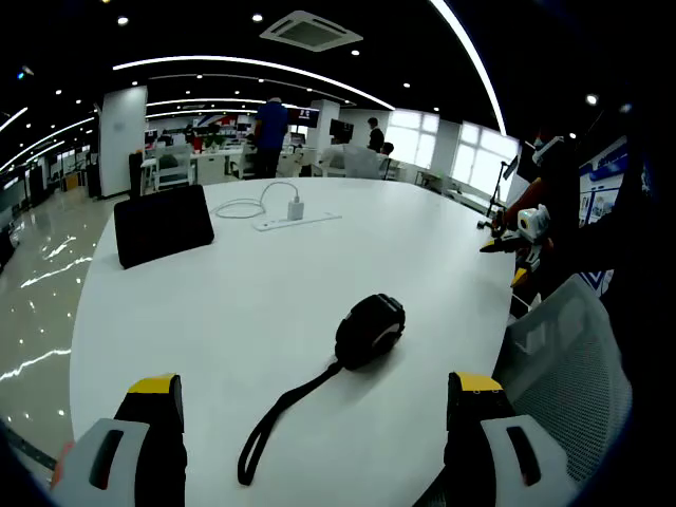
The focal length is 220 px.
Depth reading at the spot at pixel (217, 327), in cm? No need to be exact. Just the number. 27
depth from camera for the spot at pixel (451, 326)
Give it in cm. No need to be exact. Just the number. 34
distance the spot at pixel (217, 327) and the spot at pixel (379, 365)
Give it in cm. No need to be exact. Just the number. 22
